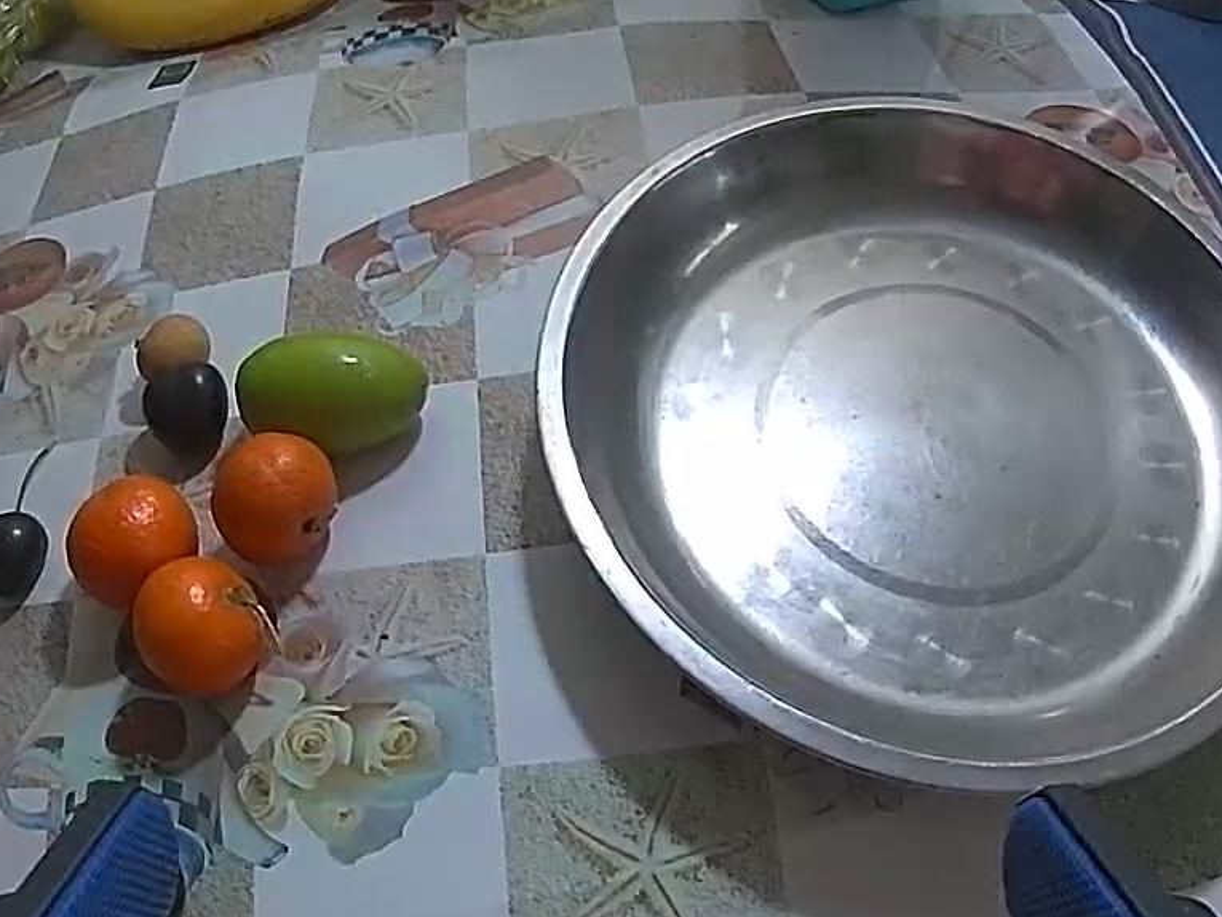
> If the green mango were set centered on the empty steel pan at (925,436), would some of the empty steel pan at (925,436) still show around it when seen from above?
Yes.
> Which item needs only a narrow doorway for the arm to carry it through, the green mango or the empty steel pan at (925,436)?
The green mango.
